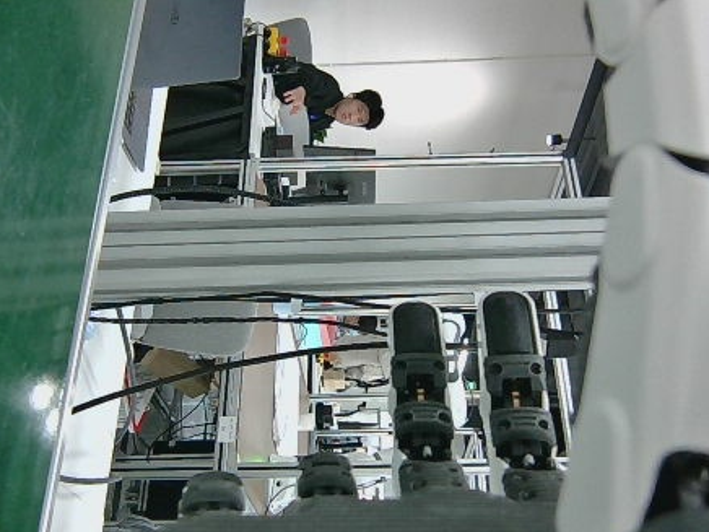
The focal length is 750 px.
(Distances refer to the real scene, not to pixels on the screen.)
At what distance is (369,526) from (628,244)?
0.06 metres

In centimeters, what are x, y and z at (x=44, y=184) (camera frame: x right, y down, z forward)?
(-12.6, -3.3, 30.7)

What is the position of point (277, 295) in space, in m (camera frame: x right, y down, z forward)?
(-0.055, 0.021, 0.536)

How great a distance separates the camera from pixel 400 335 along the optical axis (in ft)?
0.84

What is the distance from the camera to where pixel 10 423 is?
0.893ft

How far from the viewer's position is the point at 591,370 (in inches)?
3.49

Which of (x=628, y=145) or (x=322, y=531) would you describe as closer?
(x=628, y=145)

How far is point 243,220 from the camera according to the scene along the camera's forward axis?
0.55 meters

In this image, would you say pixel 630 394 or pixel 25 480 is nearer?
pixel 630 394

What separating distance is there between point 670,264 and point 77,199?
12.30 inches

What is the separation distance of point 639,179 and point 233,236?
1.535 feet

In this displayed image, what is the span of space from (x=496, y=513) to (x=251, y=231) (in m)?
0.45

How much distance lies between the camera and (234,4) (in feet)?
4.03

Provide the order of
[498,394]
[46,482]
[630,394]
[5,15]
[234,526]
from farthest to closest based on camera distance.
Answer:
1. [46,482]
2. [5,15]
3. [498,394]
4. [234,526]
5. [630,394]

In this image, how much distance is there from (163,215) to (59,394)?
0.815 ft

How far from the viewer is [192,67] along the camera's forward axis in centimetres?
118.7

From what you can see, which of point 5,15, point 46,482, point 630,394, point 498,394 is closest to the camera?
point 630,394

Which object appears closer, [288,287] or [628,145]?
[628,145]

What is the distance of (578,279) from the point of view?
0.53 meters

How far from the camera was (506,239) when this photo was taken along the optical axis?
532 millimetres

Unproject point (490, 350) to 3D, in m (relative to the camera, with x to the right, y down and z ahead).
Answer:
(0.046, 0.028, 0.253)

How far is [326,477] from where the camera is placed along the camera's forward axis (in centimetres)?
24.9

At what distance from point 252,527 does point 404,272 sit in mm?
423
